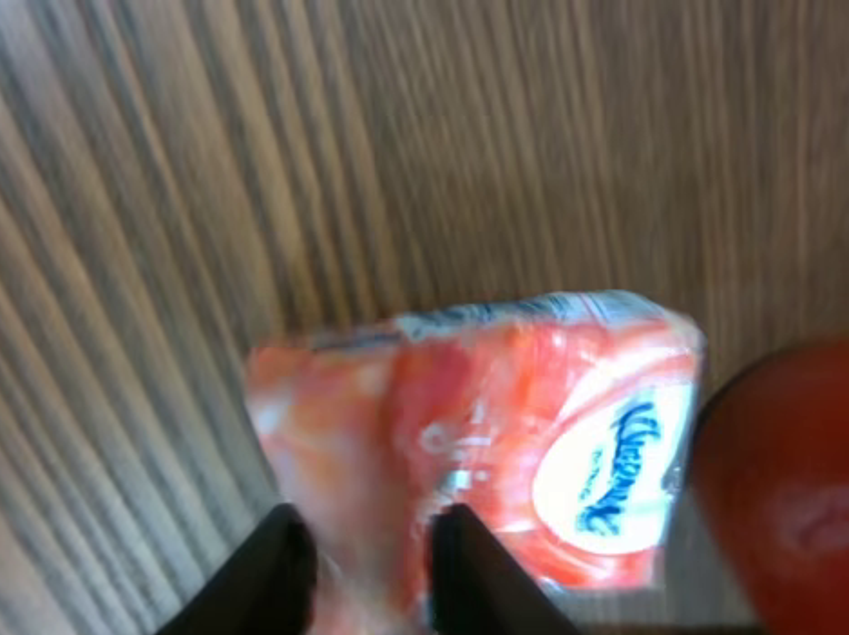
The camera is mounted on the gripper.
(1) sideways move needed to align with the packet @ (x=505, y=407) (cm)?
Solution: From here, 2.1 cm to the right.
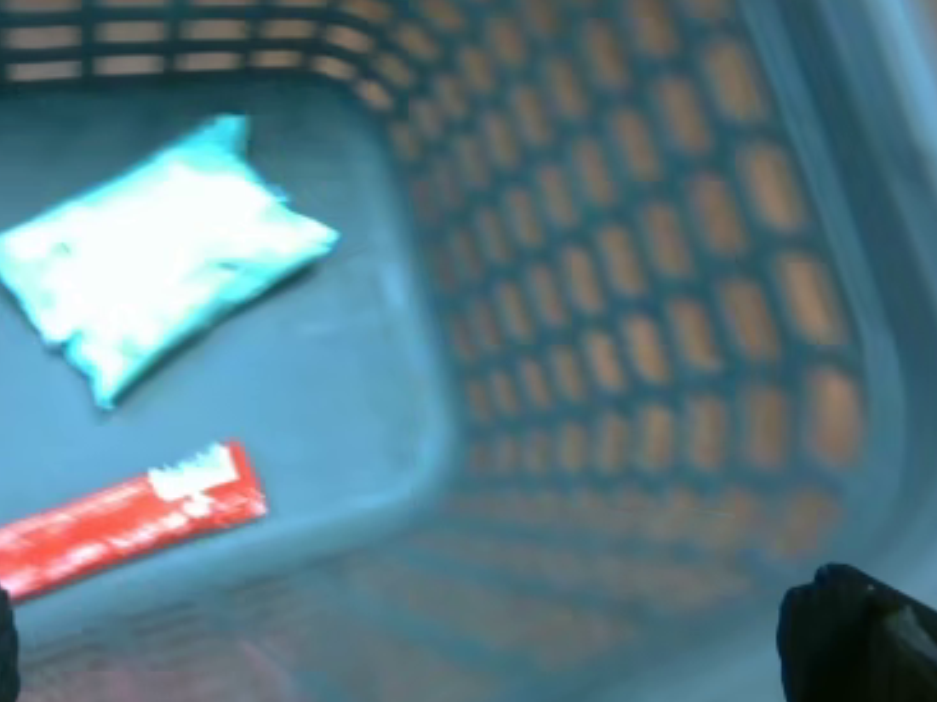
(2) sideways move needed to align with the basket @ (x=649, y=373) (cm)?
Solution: From here, 8.5 cm to the right.
